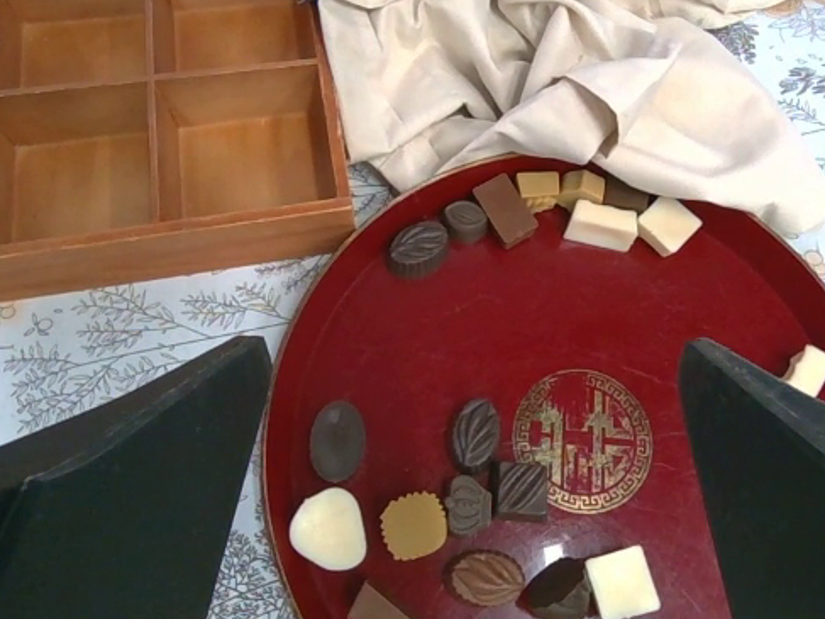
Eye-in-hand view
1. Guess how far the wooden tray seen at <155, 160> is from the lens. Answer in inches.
The camera is 13.9 in from the wooden tray seen at <155, 160>.
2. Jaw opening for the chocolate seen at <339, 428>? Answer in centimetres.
It's about 2.4 cm across.
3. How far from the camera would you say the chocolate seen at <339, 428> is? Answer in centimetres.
32.9 cm.
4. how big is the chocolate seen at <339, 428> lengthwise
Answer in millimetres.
Approximately 36 mm.
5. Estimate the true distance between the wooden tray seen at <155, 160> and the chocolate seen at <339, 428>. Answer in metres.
About 0.158 m, straight-line.
